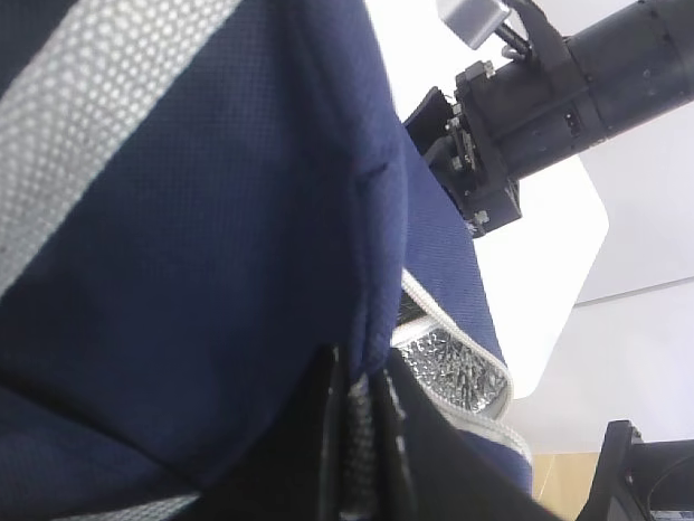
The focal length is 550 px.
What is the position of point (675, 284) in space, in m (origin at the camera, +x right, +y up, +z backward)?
(0.524, -0.038, -0.885)

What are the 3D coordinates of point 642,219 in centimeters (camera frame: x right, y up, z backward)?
(45.2, 6.3, -84.7)

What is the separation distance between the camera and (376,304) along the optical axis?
103 mm

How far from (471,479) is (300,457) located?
23 millimetres

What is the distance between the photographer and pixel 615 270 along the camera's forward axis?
91.9 cm

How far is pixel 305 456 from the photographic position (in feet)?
0.254

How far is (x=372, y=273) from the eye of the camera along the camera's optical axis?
0.102 metres

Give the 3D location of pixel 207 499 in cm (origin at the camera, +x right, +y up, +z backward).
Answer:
(-1.7, -2.9, -6.7)

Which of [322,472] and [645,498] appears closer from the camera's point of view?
[322,472]

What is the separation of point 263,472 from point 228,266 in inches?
2.03

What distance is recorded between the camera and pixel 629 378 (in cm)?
101.3

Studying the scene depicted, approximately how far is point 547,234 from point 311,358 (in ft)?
1.932

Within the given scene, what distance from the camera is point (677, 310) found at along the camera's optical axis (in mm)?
903

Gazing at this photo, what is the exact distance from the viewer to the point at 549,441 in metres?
1.219

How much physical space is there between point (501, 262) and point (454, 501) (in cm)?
50.6

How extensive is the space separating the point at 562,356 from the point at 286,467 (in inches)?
42.89

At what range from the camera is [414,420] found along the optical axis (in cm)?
8.7

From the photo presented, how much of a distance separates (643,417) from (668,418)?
4.4cm

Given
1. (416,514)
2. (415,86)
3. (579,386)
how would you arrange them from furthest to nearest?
1. (579,386)
2. (415,86)
3. (416,514)

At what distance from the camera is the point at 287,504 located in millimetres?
66

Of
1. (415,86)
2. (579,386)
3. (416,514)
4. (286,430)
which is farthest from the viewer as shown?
(579,386)

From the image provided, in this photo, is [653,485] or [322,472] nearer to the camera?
[322,472]

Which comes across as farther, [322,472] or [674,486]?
[674,486]
